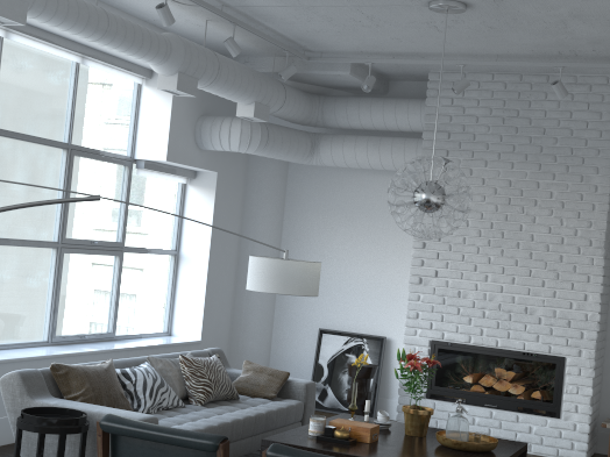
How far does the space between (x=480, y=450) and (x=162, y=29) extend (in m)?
4.37

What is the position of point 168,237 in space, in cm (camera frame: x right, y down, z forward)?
(-574, 39, 4334)

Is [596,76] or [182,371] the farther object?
[596,76]

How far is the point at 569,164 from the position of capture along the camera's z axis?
28.4 feet

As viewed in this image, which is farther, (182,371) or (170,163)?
(170,163)

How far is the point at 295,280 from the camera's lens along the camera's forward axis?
233 inches

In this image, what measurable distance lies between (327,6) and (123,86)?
35.6 meters

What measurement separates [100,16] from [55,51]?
1344mm

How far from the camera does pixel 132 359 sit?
277 inches

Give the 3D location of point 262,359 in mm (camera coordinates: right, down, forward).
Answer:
(-418, 1295, 10191)

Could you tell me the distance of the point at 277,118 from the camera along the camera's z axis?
32.8 feet

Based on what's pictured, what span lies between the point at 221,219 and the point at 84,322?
106ft

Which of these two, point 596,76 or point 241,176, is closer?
point 596,76

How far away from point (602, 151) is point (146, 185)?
3491 centimetres

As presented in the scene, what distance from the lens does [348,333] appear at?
32.5 ft

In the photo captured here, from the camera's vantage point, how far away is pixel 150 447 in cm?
470

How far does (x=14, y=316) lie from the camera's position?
25.3m

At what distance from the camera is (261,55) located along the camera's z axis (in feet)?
30.4

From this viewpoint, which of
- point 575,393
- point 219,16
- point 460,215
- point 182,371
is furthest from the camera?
point 575,393

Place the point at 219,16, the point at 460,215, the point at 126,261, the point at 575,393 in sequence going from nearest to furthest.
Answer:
the point at 460,215 → the point at 219,16 → the point at 575,393 → the point at 126,261

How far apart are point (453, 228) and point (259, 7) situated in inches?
85.6

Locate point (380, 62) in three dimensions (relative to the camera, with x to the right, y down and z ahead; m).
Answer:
(0.63, -1.39, 8.61)

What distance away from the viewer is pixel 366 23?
757 cm
